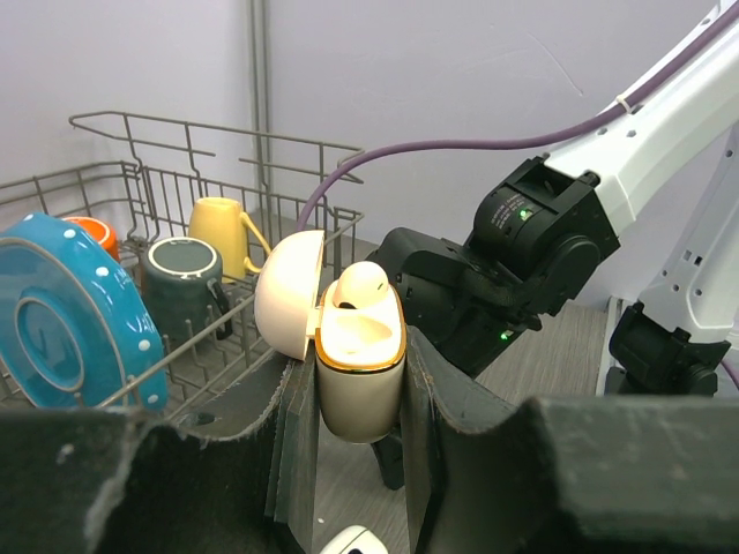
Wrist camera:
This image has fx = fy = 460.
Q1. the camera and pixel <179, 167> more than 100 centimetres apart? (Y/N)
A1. N

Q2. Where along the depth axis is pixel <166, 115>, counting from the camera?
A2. 75.8 centimetres

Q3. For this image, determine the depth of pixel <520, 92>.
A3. 68.8 centimetres

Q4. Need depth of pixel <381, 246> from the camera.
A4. 28.4 centimetres

